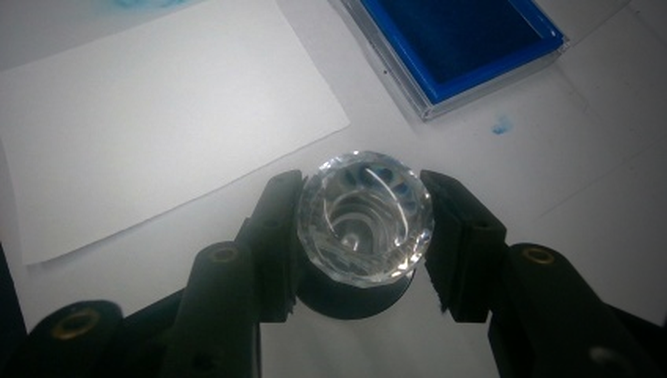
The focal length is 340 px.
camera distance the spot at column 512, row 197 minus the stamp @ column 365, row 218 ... 8 cm.
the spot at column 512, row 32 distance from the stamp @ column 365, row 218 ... 15 cm.
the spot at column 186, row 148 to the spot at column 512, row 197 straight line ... 16 cm.
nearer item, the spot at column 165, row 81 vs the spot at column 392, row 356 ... The spot at column 392, row 356.
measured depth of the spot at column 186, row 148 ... 16 cm.
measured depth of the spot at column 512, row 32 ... 18 cm.
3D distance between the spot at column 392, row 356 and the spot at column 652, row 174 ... 16 cm.
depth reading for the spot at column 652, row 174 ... 17 cm.
